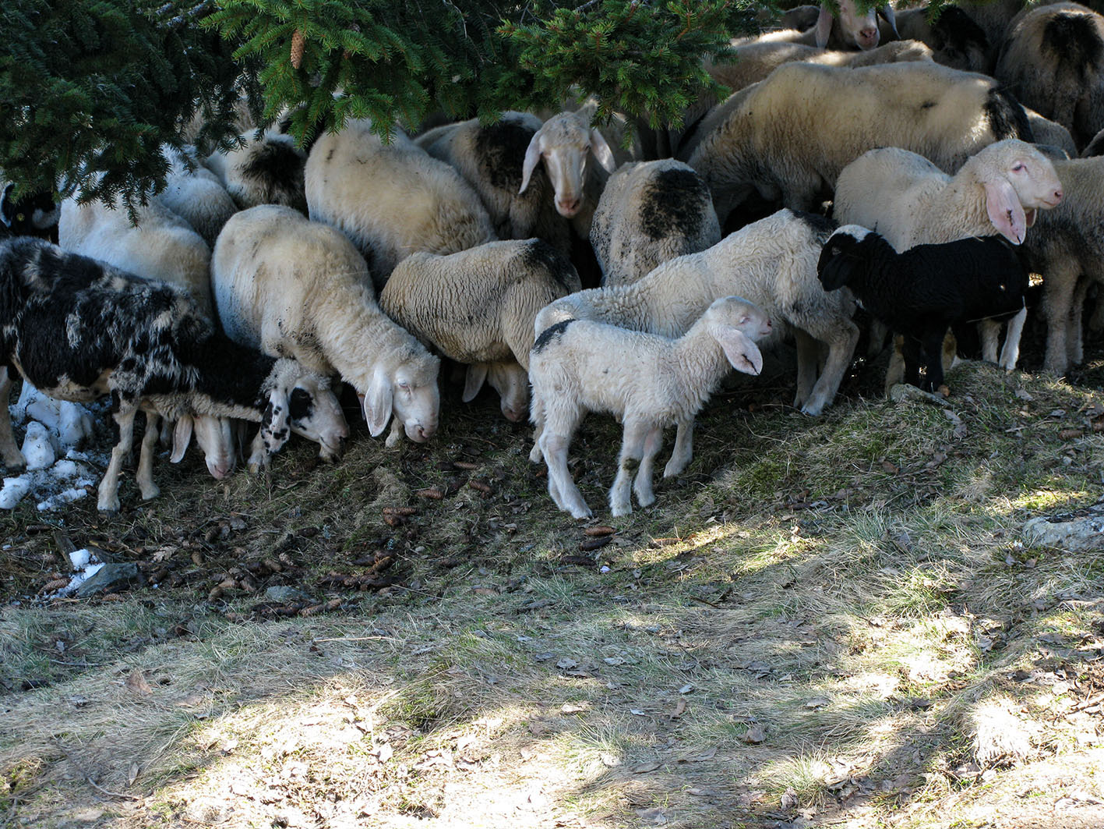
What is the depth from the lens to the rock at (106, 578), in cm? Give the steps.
Edge pixels: (76, 592), (144, 578)
Actual span across the line of sight ≈ 39.2 cm
Span in the image = √((144 - 76)² + (592 - 578)²) = 69 px
Focal length ≈ 1080 px
Depth = focal length · actual span / span in the image = 1080 · 39.2 / 69 = 613.6 cm
